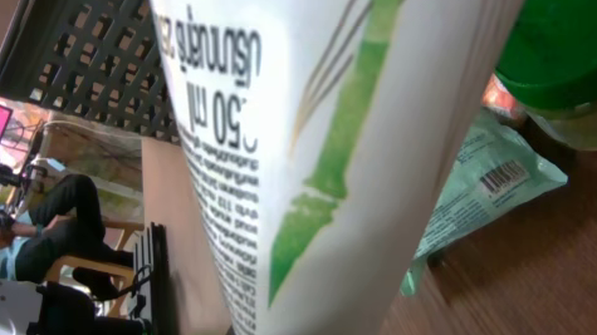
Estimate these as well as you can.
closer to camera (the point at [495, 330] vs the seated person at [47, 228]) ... point at [495, 330]
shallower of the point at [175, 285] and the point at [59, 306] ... point at [59, 306]
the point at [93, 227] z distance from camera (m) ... 1.772
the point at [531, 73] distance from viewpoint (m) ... 0.195
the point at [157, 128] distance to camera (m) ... 0.521
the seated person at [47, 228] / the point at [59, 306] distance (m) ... 1.539
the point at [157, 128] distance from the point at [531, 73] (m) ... 0.438
